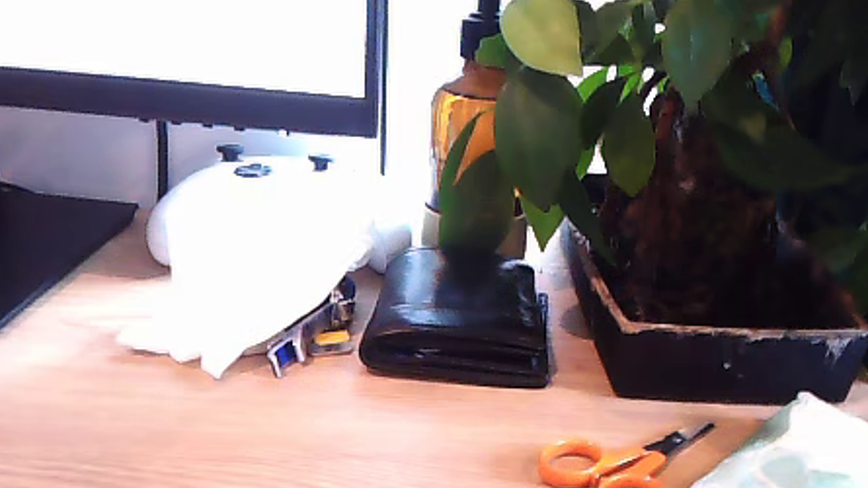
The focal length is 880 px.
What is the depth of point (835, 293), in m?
0.464
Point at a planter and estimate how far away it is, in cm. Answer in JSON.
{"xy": [656, 362], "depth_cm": 42.7}
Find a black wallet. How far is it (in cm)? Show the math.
Position in the image: (457, 319)
Opposite edges: (375, 308), (548, 325)
Size in pixels = √((548 - 375)² + (325 - 308)²) = 174 px
Actual size ≈ 9.0 cm
Distance = focal length × actual size / size in pixels = 880 × 9.0 / 174 = 45.5 cm
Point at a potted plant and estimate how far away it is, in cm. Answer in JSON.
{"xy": [687, 26], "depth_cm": 34.2}
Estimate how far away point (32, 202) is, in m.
0.601
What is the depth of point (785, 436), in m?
0.388
